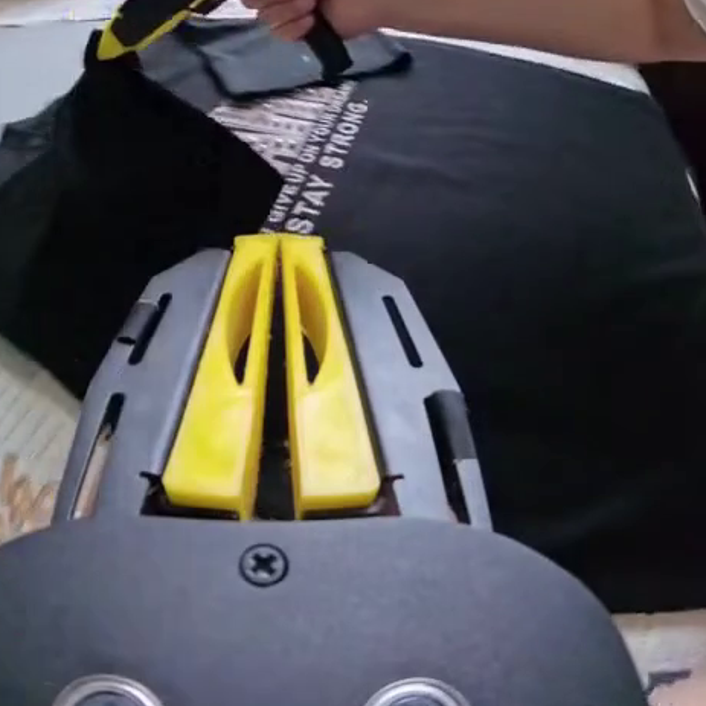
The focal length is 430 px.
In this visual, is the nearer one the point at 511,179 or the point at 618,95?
the point at 511,179

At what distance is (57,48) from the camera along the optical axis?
0.691m

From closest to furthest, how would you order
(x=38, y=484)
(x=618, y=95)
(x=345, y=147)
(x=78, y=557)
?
1. (x=78, y=557)
2. (x=38, y=484)
3. (x=345, y=147)
4. (x=618, y=95)

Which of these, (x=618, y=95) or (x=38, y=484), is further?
(x=618, y=95)

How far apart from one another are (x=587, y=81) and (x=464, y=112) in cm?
35.2

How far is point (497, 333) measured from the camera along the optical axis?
1.336 ft

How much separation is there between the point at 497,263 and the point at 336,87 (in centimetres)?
40.7

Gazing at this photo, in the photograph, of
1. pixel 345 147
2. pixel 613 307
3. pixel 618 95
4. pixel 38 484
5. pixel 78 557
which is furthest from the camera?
pixel 618 95

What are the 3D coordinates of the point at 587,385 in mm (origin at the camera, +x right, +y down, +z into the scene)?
(222, 41, 388)

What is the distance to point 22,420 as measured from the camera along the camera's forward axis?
34.2 cm

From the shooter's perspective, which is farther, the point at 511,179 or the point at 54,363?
the point at 511,179

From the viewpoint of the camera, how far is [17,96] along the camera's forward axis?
57.9 cm

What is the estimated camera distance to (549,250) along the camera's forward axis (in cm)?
45.9

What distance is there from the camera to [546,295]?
17.00 inches

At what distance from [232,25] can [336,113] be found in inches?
16.08

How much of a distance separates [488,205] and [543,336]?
17.7 cm

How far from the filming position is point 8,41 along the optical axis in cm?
73.8

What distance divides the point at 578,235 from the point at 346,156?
31.1 centimetres

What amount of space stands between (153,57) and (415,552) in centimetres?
92.0

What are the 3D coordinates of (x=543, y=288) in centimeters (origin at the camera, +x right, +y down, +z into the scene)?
(20.3, -5.8, 43.5)

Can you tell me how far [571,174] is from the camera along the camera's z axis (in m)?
0.528

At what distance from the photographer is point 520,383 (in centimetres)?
38.6

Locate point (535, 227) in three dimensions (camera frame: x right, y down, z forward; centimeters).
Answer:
(22.0, -13.4, 47.3)
